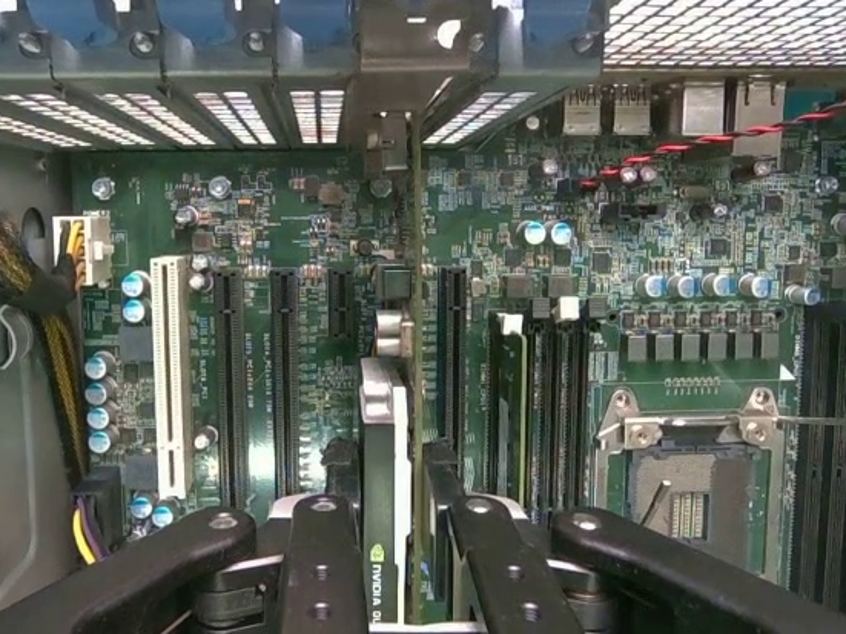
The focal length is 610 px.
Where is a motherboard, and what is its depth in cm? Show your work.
Pixel: (616, 310)
Opposite edges: (85, 337), (806, 356)
Apparent span = sqrt((806 - 85)^2 + (356 - 337)^2) = 721 px
True span: about 27.6 cm
Depth = focal length * true span / apparent span = 610 * 27.6 / 721 = 23.4 cm
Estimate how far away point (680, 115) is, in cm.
19.9
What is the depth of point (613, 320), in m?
0.23
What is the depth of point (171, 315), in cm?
21.1
